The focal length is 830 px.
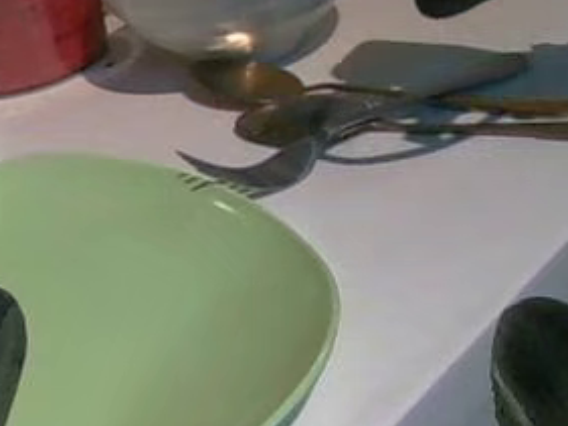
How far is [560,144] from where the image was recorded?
347 mm

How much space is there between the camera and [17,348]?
0.329ft

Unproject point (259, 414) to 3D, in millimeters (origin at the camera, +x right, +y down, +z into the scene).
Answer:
(-7, 55, 223)

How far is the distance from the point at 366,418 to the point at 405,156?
0.15 metres

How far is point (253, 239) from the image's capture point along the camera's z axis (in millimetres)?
300

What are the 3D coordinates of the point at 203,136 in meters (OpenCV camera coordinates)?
(-0.040, -0.037, 0.401)

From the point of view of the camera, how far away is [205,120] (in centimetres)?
41.7

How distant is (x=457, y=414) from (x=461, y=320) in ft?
0.10

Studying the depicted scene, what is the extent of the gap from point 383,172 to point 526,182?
5.6 cm

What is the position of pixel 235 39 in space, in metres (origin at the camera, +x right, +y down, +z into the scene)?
(-0.025, -0.089, 0.424)

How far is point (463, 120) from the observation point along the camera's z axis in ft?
1.22

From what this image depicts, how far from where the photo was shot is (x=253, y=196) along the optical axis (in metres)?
0.34

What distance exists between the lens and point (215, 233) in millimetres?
312

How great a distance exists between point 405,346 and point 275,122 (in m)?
0.16

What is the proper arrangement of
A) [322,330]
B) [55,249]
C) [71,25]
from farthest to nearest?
[71,25]
[55,249]
[322,330]

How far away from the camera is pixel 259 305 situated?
27.3cm

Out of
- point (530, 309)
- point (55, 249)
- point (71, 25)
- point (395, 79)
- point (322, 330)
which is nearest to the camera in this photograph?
point (530, 309)

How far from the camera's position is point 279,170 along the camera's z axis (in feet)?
1.17

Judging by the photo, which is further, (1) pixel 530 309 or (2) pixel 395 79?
(2) pixel 395 79

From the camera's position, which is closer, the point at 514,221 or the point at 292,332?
the point at 292,332

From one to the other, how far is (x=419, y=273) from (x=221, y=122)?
0.16 m

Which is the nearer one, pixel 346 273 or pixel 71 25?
pixel 346 273

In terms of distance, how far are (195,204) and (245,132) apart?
0.08 m
